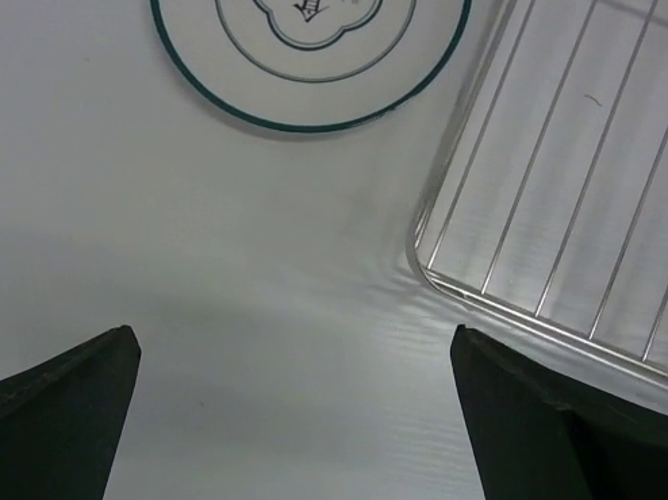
Question: What distance is the spot at pixel (199, 93) from the camera at?
A. 30.7cm
B. 100.7cm
C. 17.0cm
D. 55.6cm
Answer: A.

Question: So which is further, the spot at pixel (542, 439) or the spot at pixel (231, 480)?
A. the spot at pixel (231, 480)
B. the spot at pixel (542, 439)
Answer: A.

Question: Q: distance between the thin-rimmed plate near (311, 18) and the spot at pixel (19, 293)?
A. 6.2cm
B. 22.9cm
C. 11.9cm
D. 44.1cm
Answer: B.

